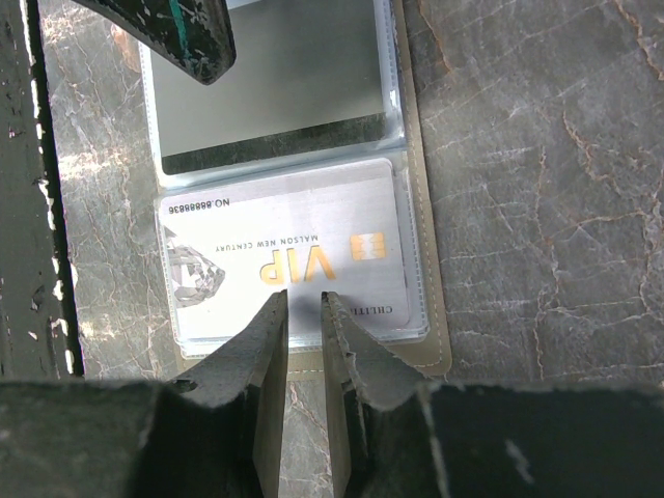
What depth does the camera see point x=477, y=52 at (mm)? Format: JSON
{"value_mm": 144}
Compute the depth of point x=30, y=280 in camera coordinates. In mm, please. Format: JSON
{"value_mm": 208}
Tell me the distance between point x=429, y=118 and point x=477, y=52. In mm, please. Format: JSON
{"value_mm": 25}
